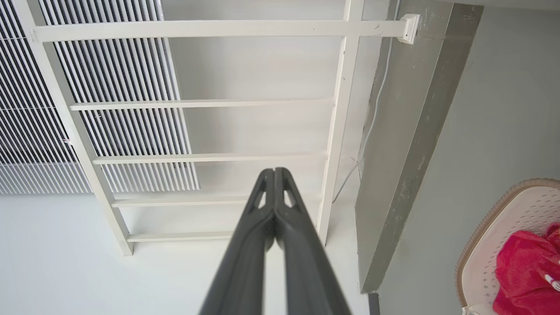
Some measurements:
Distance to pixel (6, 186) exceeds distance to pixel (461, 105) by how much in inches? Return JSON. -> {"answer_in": 17.5}
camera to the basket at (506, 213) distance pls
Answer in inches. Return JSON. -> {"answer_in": 14.8}
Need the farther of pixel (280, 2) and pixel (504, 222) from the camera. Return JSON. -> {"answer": "pixel (280, 2)"}
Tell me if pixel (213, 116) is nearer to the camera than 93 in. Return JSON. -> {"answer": true}
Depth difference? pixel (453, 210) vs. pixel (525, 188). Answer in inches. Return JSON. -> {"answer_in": 12.4}
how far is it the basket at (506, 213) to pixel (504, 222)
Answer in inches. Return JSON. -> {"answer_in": 0.9}
